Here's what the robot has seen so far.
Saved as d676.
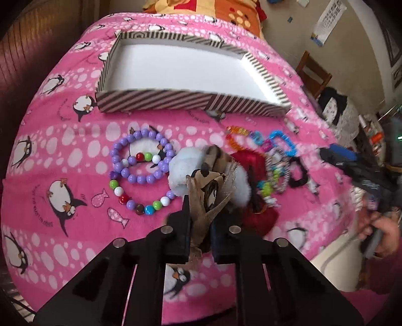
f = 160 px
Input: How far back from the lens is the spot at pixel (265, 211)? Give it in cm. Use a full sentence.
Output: The spot at pixel (265, 211) has a depth from the camera of 16.5 cm.
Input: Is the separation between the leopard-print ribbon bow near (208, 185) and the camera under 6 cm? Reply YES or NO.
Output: NO.
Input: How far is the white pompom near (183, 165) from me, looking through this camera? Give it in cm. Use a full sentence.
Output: The camera sees the white pompom near (183, 165) at a depth of 13.0 cm.
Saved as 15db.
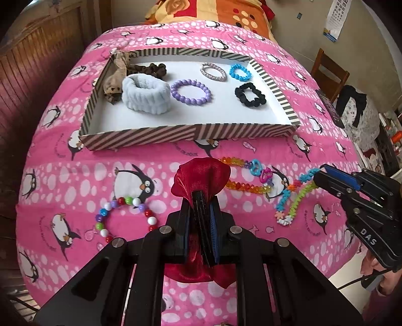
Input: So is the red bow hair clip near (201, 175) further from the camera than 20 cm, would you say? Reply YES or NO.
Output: NO.
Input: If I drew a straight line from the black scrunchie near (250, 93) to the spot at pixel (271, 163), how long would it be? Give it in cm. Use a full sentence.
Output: Taking depth into account, the black scrunchie near (250, 93) and the spot at pixel (271, 163) are 15.6 cm apart.
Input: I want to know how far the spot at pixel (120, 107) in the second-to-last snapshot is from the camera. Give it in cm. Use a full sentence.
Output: Along the camera's viewing axis, the spot at pixel (120, 107) in the second-to-last snapshot is 16.7 cm out.
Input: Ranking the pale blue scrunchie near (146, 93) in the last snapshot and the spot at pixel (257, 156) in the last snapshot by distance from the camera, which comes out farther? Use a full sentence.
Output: Out of the pale blue scrunchie near (146, 93) in the last snapshot and the spot at pixel (257, 156) in the last snapshot, the one further from the camera is the spot at pixel (257, 156) in the last snapshot.
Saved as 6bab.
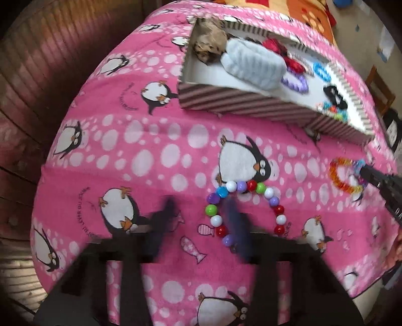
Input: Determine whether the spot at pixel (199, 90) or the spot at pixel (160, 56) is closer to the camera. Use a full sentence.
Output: When the spot at pixel (199, 90) and the spot at pixel (160, 56) are compared by distance to the camera, the closer is the spot at pixel (199, 90).
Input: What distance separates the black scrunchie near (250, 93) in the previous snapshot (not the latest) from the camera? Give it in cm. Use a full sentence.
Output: The z-distance from the camera to the black scrunchie near (250, 93) in the previous snapshot (not the latest) is 28.1 cm.
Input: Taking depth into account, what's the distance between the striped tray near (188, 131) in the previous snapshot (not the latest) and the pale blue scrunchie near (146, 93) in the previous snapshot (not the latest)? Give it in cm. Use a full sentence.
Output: The actual distance between the striped tray near (188, 131) in the previous snapshot (not the latest) and the pale blue scrunchie near (146, 93) in the previous snapshot (not the latest) is close to 7.4 cm.
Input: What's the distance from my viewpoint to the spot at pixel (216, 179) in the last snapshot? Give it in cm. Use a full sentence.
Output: From the lens, the spot at pixel (216, 179) in the last snapshot is about 13.0 cm away.
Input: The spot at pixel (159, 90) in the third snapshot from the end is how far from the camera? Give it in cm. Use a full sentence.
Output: The camera sees the spot at pixel (159, 90) in the third snapshot from the end at a depth of 16.2 cm.
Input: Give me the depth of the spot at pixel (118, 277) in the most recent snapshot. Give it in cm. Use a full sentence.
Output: Seen from the camera, the spot at pixel (118, 277) in the most recent snapshot lies at a depth of 9.3 cm.
